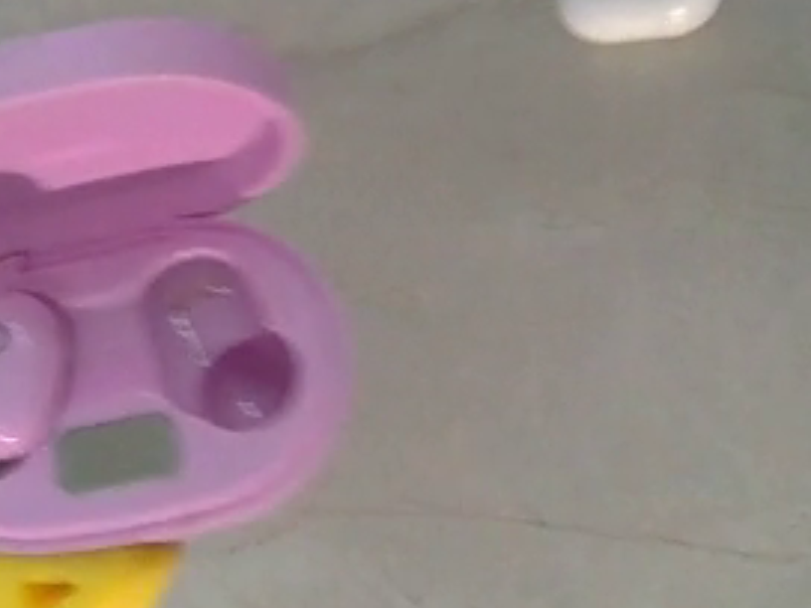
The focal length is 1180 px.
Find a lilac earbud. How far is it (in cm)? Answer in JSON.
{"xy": [10, 365], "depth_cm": 14.5}
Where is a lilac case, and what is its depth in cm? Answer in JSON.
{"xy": [70, 162], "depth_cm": 15.3}
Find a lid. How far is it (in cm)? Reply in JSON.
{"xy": [123, 126], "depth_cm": 14.1}
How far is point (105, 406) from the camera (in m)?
0.145
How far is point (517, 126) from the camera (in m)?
0.335
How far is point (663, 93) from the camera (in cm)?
32.0
